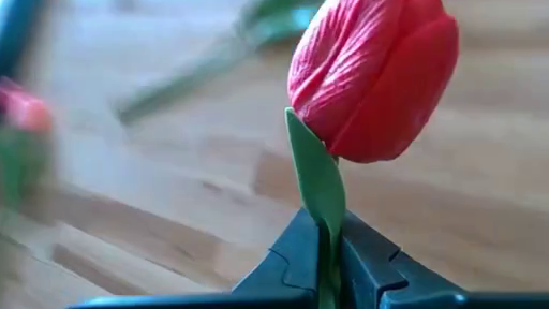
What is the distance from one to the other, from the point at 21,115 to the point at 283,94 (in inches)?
14.68

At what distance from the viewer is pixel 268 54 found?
32.7 cm

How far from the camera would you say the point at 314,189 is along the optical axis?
0.09m

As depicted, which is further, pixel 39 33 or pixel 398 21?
pixel 39 33

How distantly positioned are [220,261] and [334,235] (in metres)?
0.23

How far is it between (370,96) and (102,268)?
373mm

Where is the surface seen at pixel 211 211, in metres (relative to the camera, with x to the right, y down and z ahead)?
(-0.056, 0.052, 0.317)

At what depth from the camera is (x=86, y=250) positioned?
0.39m

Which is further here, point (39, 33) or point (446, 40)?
point (39, 33)

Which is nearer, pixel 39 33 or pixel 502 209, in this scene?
pixel 502 209

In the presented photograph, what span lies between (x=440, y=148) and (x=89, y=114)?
400mm

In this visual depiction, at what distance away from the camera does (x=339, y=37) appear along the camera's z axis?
0.09m

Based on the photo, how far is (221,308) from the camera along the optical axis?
3.5 centimetres

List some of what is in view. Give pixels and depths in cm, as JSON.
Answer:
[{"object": "red tulip", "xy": [379, 65], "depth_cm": 8.2}]

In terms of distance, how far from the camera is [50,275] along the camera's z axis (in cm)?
40.7

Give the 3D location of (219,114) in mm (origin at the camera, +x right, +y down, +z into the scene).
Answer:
(-52, -38, 339)

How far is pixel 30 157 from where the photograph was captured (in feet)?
1.57

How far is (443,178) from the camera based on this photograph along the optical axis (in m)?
0.23
